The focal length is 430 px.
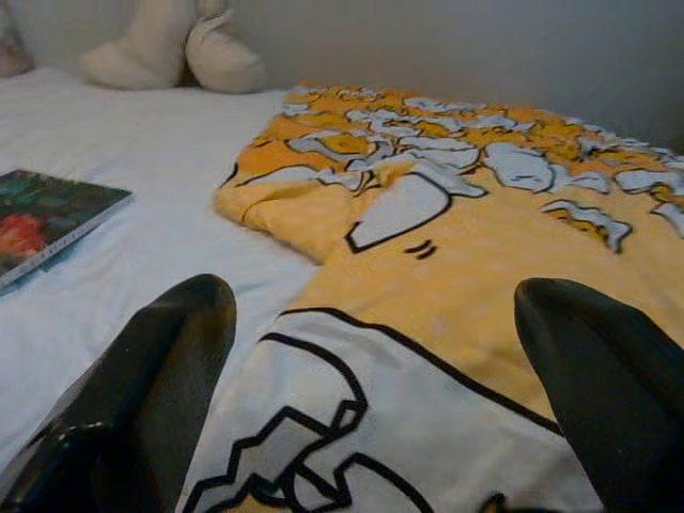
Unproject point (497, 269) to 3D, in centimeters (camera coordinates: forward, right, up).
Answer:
(31.1, 11.2, -1.0)

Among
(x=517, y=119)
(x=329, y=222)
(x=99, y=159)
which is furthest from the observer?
(x=517, y=119)

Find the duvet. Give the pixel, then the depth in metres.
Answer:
[482,247], 0.329 metres

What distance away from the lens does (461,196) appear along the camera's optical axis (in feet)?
1.285

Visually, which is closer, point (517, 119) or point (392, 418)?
point (392, 418)

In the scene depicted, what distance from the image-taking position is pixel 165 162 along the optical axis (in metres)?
0.629

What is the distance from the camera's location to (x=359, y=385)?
0.861 ft

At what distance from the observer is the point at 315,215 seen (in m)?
0.428

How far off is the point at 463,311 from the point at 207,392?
0.230 meters

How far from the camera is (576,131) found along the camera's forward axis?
934mm

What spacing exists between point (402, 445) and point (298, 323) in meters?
0.099

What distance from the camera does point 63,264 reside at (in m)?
0.377

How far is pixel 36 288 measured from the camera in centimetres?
34.6

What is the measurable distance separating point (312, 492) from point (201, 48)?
114.8 centimetres

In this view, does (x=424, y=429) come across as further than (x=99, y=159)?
No

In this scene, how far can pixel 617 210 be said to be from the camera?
52.9cm

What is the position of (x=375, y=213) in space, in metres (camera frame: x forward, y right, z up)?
(0.388, 0.032, 0.037)

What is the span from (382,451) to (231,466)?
0.085 metres
